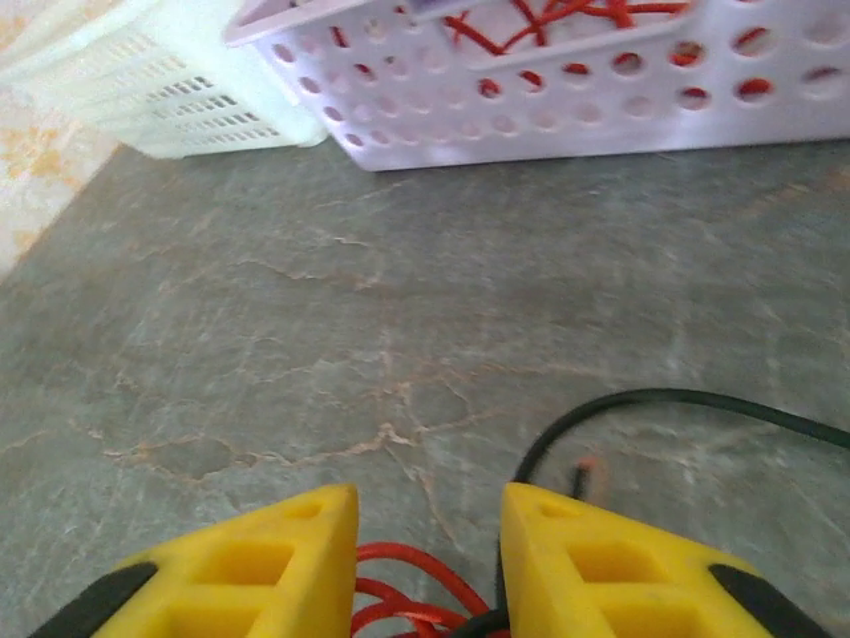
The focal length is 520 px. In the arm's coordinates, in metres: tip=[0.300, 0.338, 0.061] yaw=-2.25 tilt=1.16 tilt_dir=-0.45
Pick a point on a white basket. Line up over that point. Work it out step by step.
White basket: at (146, 72)
Spot straight below the gripper: (522, 560)
Offset right in the image ≈ -0.128 m
Offset up in the image ≈ 0.205 m
Image right, in the arm's axes = (cos(yaw), sin(yaw)) = (cos(-2.25), sin(-2.25)) = (-0.628, -0.778)
Image up, in the arm's axes = (-sin(yaw), cos(yaw)) = (0.778, -0.628)
Move = offset right · image right + offset up · image up = -0.128 · (-0.628, -0.778) + 0.205 · (0.778, -0.628) = (0.240, -0.029) m
New position = tip + move = (0.300, 0.338) + (0.240, -0.029) = (0.540, 0.309) m
Distance to move = √(0.240² + (-0.029)²) = 0.242 m
Lined up before the move (within 0.02 m)? 0.242 ≥ 0.02, so no
